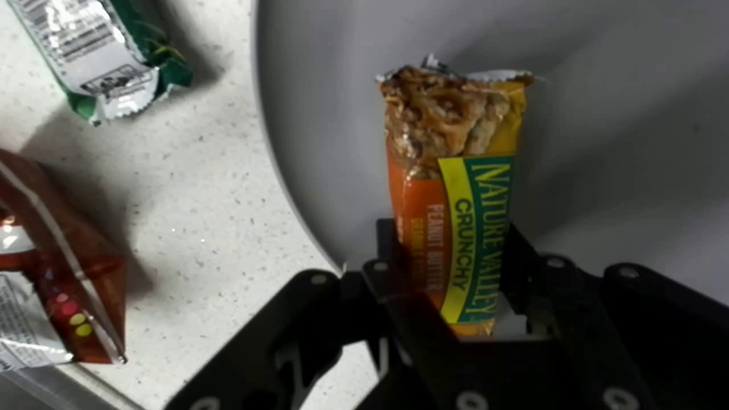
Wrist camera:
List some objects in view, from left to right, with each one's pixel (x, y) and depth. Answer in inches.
- brown snack bag: [62, 282], 7.1 in
- green snack wrapper: [111, 59], 5.6 in
- gray plate: [625, 149], 6.8 in

